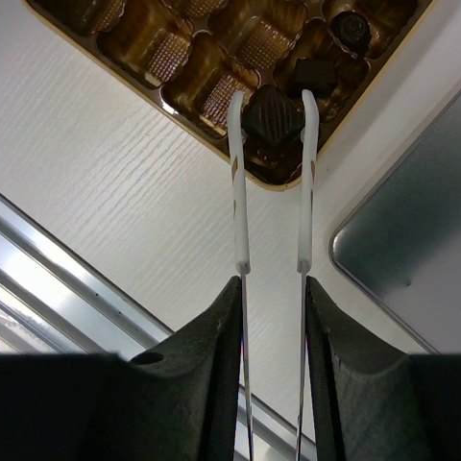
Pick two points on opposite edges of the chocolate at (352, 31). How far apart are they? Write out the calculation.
Physical size ≈ 1.8 cm
Opposite edges: (342, 42), (365, 19)
Size in the image = √((365 - 342)² + (42 - 19)²) = 33 px
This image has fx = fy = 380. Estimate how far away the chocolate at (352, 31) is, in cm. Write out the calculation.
Distance = focal length · physical size / size in the image = 380 · 1.8 / 33 = 20.7 cm
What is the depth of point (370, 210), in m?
0.266
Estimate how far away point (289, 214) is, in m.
0.263
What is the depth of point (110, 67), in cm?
19.3
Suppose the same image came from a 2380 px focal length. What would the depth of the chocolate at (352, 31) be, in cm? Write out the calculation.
Distance = focal length · physical size / size in the image = 2380 · 1.8 / 33 = 129.8 cm
